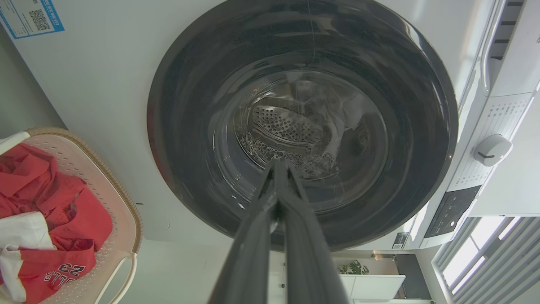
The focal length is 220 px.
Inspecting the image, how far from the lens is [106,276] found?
391mm

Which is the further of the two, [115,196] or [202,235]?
[202,235]

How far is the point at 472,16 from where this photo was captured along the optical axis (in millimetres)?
248

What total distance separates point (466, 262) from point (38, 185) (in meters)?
2.930

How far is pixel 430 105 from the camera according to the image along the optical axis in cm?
27.6

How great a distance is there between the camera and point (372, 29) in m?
0.248

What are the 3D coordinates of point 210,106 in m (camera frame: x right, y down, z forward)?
(-0.092, -0.070, 0.345)

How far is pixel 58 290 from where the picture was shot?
0.360 metres

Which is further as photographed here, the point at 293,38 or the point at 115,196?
the point at 115,196

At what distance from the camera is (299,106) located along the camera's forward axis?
362 mm

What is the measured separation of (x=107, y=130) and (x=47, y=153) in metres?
0.094

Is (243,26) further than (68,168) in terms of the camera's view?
No

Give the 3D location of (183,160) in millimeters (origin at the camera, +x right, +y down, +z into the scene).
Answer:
(-152, 15, 389)

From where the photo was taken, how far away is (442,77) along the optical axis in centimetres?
25.5

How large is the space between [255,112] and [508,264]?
236.4 centimetres

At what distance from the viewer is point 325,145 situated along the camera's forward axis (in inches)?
15.61

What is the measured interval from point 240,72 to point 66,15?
0.256m

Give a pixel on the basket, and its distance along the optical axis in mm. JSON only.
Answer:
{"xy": [123, 220], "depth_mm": 426}
